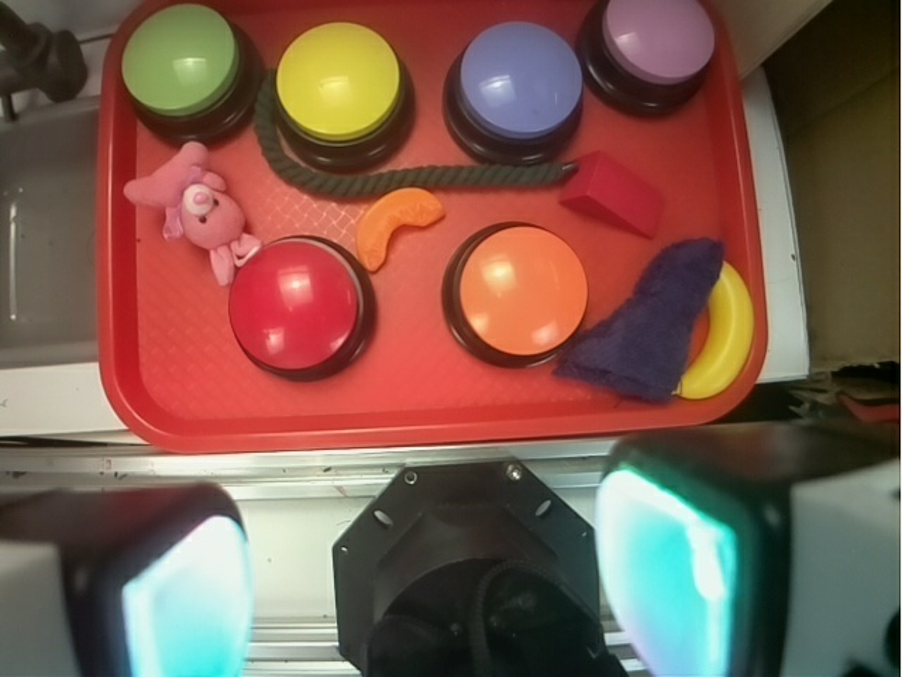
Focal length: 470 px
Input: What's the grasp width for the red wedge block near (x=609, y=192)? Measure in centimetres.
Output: 3.5 cm.
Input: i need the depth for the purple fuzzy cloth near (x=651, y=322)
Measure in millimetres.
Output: 261 mm.
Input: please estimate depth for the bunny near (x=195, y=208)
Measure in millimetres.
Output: 253 mm.
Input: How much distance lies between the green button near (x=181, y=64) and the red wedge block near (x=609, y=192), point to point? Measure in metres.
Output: 0.260 m.
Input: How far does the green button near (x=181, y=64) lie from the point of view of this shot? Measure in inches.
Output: 10.0 in.
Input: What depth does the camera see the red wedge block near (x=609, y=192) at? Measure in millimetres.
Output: 272 mm.
